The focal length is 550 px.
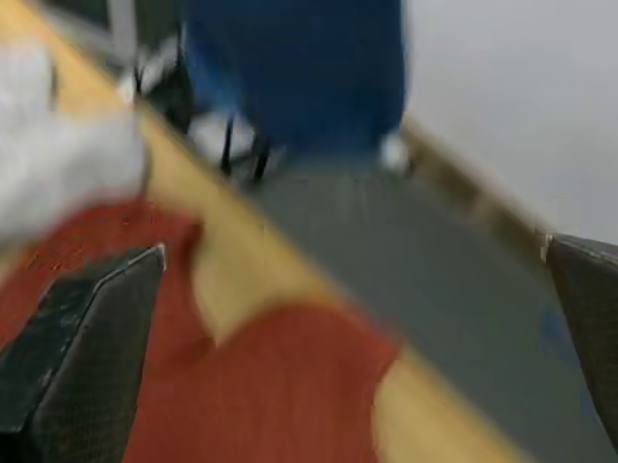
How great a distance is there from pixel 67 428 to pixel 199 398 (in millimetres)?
164

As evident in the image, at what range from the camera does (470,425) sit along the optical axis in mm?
240

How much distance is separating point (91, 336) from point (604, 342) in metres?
0.08

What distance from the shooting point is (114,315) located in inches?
3.17

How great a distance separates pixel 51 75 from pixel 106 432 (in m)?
0.30

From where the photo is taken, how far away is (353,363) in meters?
0.24

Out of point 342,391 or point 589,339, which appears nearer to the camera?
point 589,339

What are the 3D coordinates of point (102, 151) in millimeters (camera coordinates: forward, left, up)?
(287, 109, 42)

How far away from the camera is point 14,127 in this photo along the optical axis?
11.28 inches

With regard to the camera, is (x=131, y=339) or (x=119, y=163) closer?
(x=131, y=339)

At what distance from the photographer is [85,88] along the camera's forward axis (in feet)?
1.07

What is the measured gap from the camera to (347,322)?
254 mm

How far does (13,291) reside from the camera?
237mm

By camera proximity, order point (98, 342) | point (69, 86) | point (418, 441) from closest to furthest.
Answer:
point (98, 342)
point (418, 441)
point (69, 86)

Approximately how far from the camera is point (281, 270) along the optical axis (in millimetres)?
271

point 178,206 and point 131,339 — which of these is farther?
point 178,206

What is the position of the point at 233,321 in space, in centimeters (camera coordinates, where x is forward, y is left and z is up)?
(25.1, 3.4, -4.0)

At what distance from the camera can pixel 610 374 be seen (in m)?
0.08

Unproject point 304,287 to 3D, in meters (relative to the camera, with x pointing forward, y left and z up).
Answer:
(0.269, 0.002, -0.027)

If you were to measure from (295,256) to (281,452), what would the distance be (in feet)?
0.32

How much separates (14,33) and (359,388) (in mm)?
312

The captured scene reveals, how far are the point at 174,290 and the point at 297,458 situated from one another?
0.292 feet

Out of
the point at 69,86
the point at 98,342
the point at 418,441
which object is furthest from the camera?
the point at 69,86
